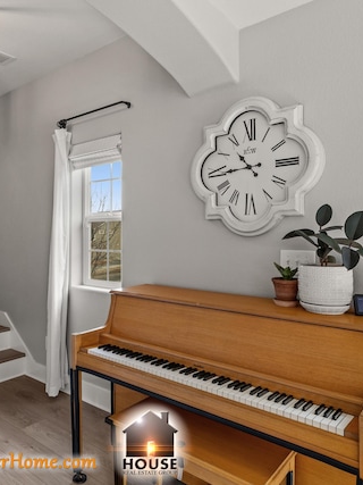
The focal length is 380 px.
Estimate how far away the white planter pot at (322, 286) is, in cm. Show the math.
Edge pixels: (297, 288), (353, 288)
Physical span ~ 23.4 cm
Apparent span = 353 - 297 = 56 px
Depth = focal length * physical span / apparent span = 380 * 23.4 / 56 = 158.8 cm
